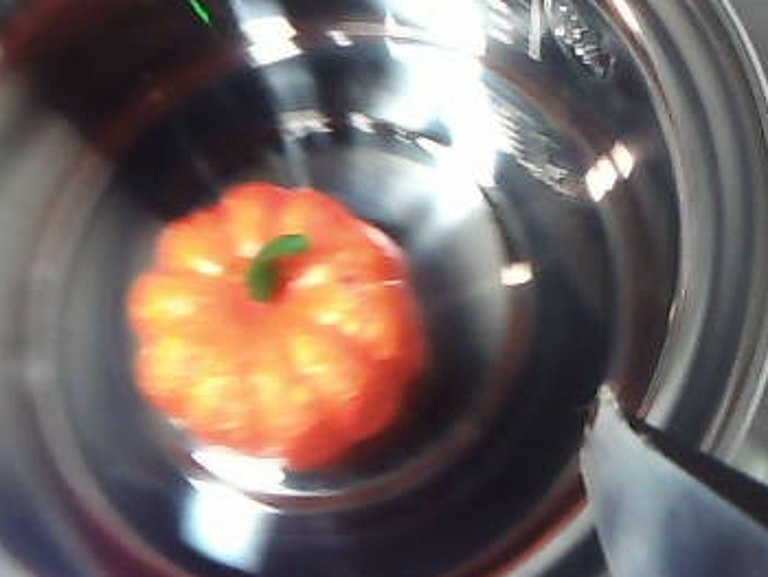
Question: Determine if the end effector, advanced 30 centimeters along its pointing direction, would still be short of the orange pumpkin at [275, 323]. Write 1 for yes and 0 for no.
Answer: 0

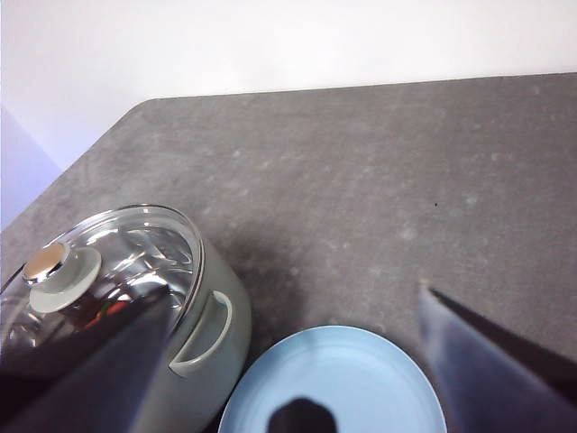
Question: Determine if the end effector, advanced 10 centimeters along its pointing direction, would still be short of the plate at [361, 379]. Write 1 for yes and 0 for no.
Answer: 1

